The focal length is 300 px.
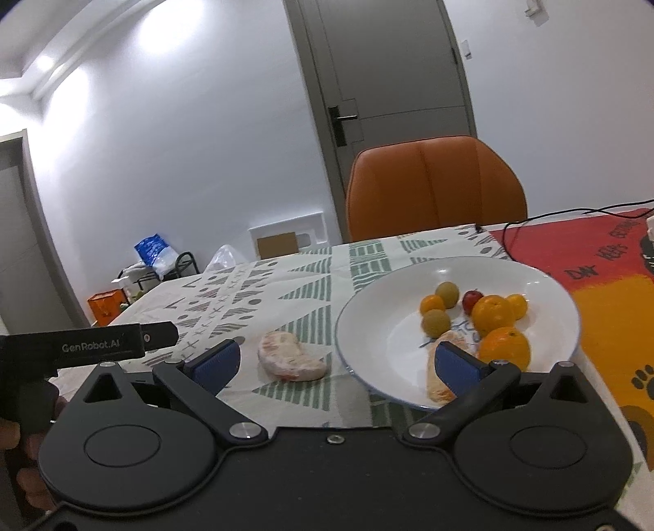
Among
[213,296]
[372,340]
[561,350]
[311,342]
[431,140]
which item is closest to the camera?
[561,350]

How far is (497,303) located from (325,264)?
0.29 m

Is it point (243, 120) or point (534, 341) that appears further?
point (243, 120)

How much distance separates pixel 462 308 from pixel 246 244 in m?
1.73

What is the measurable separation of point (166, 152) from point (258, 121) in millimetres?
655

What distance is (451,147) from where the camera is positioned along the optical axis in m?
0.74

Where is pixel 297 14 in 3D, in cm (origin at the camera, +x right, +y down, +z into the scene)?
(-21.8, -145.9, 127.7)

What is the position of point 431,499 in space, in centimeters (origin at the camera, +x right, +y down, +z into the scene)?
(1.6, 3.7, 3.7)

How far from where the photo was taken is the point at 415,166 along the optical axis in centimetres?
75.3

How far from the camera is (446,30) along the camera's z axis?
125.6 cm

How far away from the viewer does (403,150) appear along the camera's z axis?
0.77 m

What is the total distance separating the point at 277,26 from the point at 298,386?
73.14 inches

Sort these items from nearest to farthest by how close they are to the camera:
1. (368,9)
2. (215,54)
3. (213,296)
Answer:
(213,296) < (368,9) < (215,54)

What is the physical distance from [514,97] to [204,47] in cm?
171.8

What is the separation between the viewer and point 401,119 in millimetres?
1507

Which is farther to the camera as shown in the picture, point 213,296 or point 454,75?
point 454,75

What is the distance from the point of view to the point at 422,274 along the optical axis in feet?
1.04

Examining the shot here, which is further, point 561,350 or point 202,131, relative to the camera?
point 202,131

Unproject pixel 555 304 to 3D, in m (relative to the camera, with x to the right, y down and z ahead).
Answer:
(0.188, 0.030, 0.211)

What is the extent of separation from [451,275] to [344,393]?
0.558ft

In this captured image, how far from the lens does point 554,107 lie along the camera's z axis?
28.50 inches

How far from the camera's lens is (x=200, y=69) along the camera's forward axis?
1.42m

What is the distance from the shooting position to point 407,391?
0.670 feet
